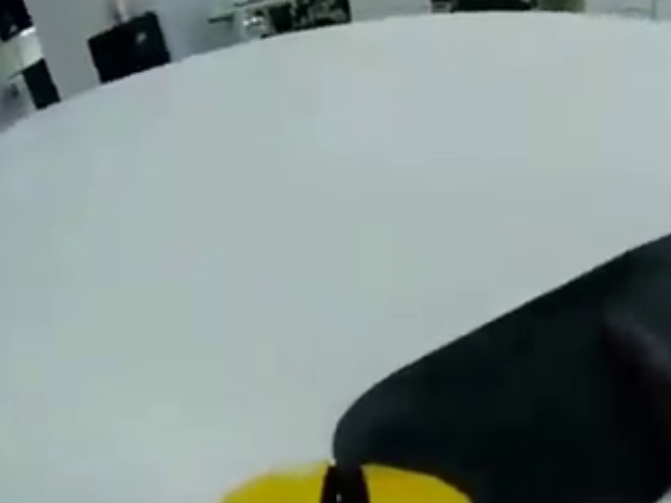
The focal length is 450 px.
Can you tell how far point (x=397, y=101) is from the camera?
Depth: 0.446 meters.
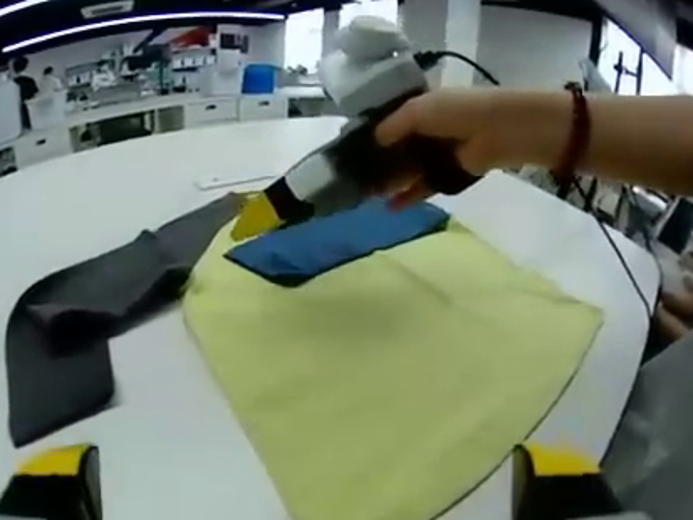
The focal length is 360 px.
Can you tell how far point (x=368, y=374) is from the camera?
Depth: 0.230 meters.
